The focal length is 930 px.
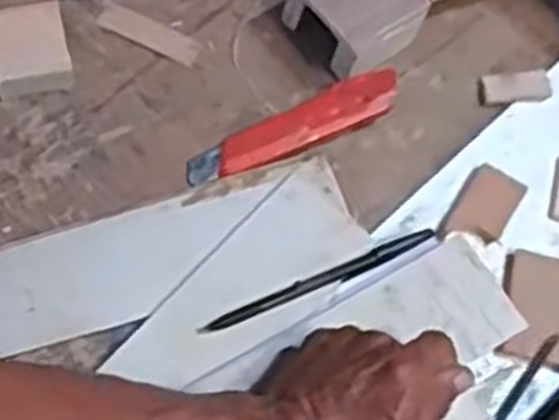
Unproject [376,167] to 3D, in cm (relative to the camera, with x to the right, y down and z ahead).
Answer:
(6.1, -2.9, 63.3)

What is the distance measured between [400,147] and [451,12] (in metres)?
0.12

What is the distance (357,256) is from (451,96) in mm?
146

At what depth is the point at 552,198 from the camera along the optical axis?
2.073ft

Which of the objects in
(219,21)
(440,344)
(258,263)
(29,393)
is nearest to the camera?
(29,393)

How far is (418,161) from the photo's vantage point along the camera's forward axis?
0.64 m

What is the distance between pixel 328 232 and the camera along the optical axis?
590 millimetres

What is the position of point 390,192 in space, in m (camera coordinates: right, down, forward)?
(0.069, -0.012, 0.625)

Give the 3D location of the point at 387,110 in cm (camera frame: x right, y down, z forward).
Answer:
(6.8, -6.6, 63.1)

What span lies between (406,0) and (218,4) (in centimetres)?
12.8

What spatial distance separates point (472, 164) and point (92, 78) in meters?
0.26

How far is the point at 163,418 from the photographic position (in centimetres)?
42.6

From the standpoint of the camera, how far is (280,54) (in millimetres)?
653

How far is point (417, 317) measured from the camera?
57.9cm

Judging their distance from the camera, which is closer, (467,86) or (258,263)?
(258,263)

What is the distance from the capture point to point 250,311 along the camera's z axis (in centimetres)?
56.6

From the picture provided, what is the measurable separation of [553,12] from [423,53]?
0.10 m

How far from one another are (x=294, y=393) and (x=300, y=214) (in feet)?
0.44

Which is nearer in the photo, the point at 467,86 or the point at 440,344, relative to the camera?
the point at 440,344

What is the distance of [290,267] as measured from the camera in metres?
0.58

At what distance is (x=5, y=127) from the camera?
600mm

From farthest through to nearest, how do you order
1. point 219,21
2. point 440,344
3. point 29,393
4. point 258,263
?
point 219,21 > point 258,263 > point 440,344 > point 29,393
